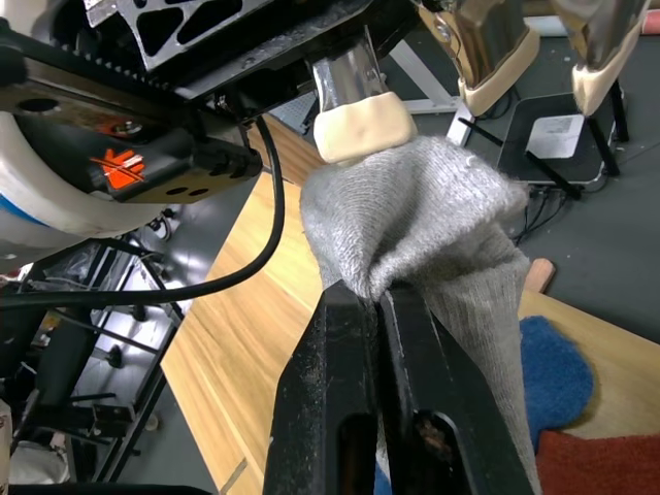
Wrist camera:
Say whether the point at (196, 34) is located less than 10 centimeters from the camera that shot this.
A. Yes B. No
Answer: A
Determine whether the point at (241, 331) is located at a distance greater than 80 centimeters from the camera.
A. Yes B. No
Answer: B
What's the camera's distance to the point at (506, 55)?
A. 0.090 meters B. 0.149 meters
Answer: A
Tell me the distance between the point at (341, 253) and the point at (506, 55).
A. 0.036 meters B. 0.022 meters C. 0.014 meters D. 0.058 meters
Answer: D
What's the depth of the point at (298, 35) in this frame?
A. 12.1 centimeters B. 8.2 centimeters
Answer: B
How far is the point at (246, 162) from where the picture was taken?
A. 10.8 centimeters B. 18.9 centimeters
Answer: A
